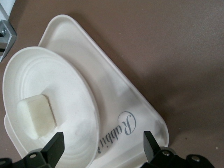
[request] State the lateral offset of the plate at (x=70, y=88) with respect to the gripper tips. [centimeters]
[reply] 5.2 cm left.
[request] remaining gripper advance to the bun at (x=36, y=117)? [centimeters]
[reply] 4.8 cm.
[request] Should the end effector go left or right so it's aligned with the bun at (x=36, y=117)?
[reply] Left.
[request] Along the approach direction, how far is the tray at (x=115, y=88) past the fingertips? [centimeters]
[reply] 1.2 cm.
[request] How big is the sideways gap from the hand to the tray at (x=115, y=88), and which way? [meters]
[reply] 0.014 m right.
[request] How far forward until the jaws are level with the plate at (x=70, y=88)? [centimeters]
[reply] 4.6 cm.
